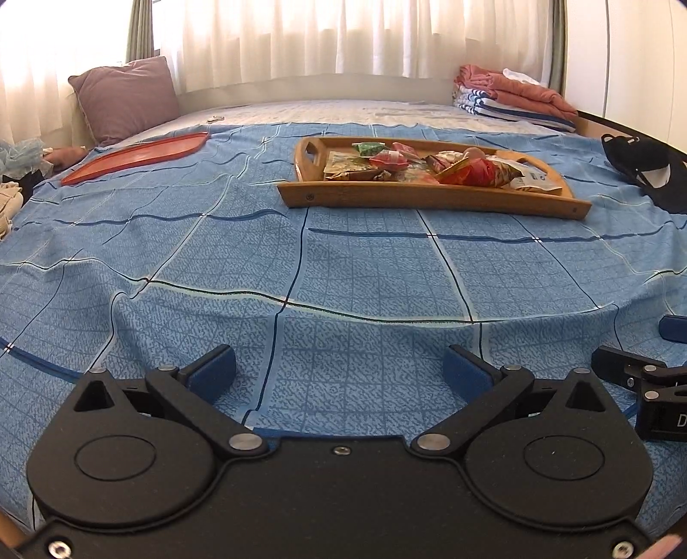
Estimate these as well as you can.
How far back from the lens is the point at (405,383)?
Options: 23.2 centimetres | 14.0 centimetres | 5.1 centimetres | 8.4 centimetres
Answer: 14.0 centimetres
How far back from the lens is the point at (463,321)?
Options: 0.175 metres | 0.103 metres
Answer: 0.175 metres
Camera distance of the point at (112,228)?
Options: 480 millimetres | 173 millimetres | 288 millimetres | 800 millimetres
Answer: 288 millimetres
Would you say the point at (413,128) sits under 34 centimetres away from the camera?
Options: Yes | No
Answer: No
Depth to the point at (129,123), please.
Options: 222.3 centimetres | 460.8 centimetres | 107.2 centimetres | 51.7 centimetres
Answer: 107.2 centimetres
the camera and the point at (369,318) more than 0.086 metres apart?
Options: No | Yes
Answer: Yes
